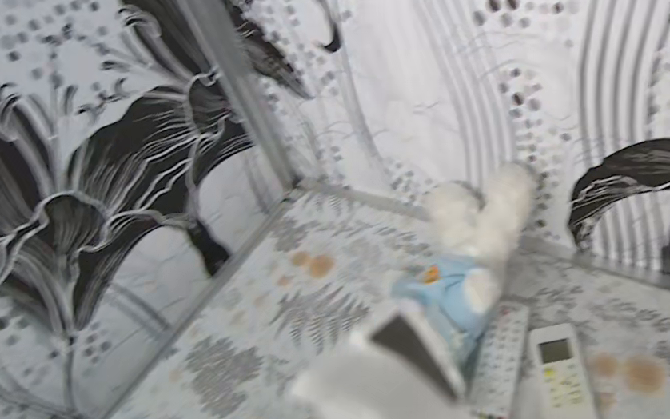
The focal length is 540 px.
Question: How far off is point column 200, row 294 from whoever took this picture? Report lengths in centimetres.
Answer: About 89.7 centimetres.

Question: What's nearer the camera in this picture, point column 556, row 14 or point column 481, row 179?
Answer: Point column 556, row 14, it seems.

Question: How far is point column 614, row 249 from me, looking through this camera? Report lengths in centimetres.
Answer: About 65.3 centimetres from the camera.

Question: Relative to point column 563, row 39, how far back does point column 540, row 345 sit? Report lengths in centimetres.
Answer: Estimated 8.6 centimetres.

